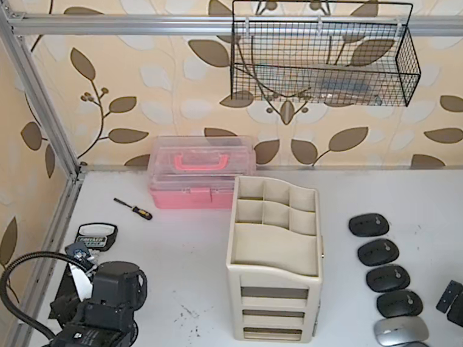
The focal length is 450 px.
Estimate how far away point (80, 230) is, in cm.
108.6
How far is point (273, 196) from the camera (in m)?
0.861
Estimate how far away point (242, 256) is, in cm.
79.3
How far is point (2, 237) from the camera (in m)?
0.953
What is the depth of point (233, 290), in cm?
75.3
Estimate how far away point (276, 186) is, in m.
0.840
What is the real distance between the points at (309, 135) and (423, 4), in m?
0.408
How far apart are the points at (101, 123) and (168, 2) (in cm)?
38.4
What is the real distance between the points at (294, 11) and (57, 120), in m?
0.653
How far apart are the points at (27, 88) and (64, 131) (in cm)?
15.9
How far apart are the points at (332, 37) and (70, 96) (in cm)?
64.0
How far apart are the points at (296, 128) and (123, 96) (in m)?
0.445
